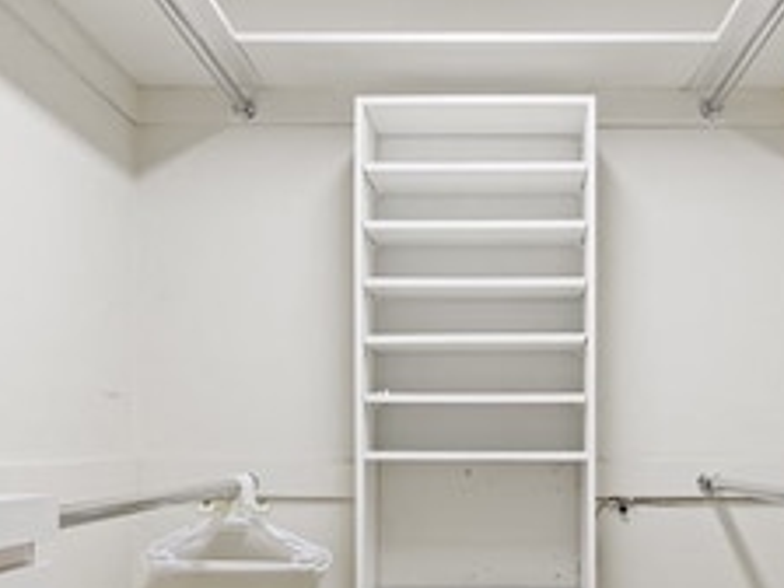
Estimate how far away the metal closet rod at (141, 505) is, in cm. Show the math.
Edge pixels: (58, 517), (248, 486)
True span ≈ 37.2 cm
Apparent span = √((248 − 58)² + (517 − 486)²) = 193 px
Focal length ≈ 1140 px
Distance = focal length × true span / apparent span = 1140 × 37.2 / 193 = 219.7 cm
